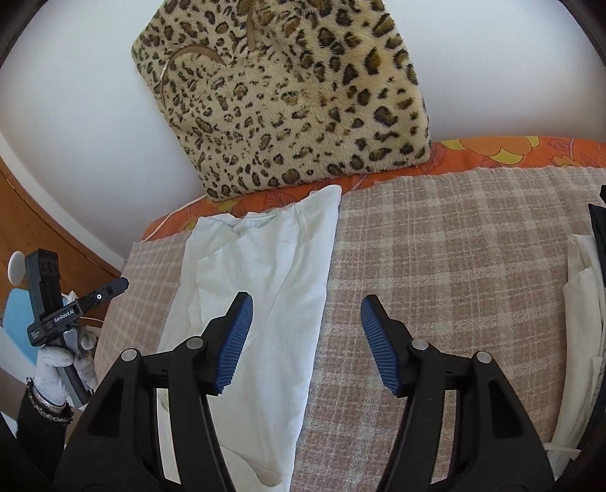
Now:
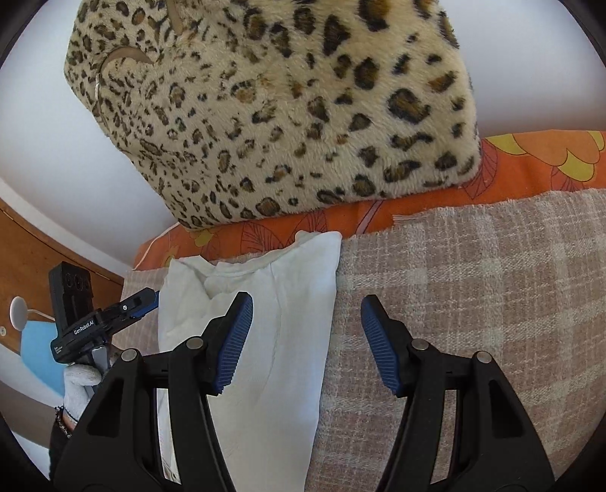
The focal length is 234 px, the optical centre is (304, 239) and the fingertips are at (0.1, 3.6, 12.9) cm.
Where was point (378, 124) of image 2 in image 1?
[368, 125]
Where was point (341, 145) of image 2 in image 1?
[346, 136]
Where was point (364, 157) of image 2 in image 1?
[358, 144]
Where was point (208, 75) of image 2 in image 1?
[267, 83]
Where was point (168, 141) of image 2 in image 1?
[223, 122]
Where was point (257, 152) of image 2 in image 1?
[291, 137]
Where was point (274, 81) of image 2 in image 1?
[310, 94]
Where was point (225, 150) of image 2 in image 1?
[267, 134]
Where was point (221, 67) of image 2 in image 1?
[278, 79]
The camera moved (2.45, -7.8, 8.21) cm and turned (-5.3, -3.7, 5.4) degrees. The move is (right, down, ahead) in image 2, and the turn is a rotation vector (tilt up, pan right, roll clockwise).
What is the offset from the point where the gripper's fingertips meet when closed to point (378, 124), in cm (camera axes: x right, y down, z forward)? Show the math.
Same point in image 1: (368, 125)
Lens distortion: too large to triangulate
Estimated depth ≈ 11.9 cm
Right of the camera ≈ 4.3 cm
Down from the camera ≈ -6.7 cm
From the fingertips = (right, down, depth) - fingertips = (4.3, -6.7, 11.9) - (0.1, 3.6, 12.9) = (4.2, -10.3, -1.0) cm
Between the fingers? no
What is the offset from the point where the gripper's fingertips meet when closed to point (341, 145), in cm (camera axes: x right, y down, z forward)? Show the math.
Same point in image 1: (346, 136)
Lens distortion: too large to triangulate
Estimated depth ≈ 13.7 cm
Right of the camera ≈ 2.3 cm
Down from the camera ≈ -5.9 cm
From the fingertips = (right, down, depth) - fingertips = (2.3, -5.9, 13.7) - (0.1, 3.6, 12.9) = (2.2, -9.5, 0.8) cm
Between the fingers? no
